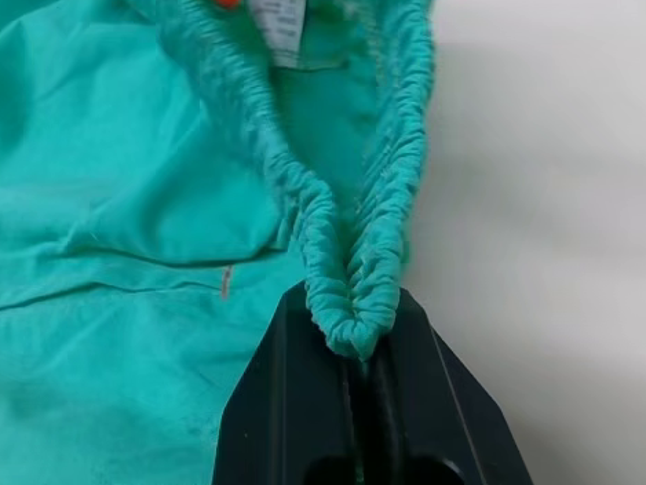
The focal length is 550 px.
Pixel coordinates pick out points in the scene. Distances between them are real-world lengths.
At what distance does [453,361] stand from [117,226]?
0.090m

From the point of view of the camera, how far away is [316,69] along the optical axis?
132mm

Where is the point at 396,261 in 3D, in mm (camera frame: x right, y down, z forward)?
(10, 3, 75)

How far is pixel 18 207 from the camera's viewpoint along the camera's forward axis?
0.457 ft

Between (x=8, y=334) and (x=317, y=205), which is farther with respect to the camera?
(x=8, y=334)

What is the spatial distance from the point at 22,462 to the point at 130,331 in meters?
0.034

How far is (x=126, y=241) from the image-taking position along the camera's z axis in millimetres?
127

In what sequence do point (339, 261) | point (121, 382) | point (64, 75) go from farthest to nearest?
point (64, 75), point (121, 382), point (339, 261)

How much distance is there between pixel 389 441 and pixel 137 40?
0.143 metres

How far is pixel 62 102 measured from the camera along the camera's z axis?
158 mm

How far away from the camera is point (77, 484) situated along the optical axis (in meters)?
0.105

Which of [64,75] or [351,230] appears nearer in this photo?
[351,230]

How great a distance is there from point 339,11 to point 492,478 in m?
0.111

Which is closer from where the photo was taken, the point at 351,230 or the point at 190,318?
the point at 351,230

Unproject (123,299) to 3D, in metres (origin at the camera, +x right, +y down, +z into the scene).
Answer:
(-0.047, 0.013, 0.124)

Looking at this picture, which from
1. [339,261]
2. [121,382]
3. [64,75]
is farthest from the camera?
[64,75]

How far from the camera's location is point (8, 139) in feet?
0.517

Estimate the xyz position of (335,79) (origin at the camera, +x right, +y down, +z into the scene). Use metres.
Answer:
(0.003, -0.039, 0.131)

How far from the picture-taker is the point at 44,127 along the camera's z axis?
157mm

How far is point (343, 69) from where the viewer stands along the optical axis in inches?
5.16

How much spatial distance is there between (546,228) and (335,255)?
8.8 cm

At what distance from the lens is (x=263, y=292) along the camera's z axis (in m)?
0.118
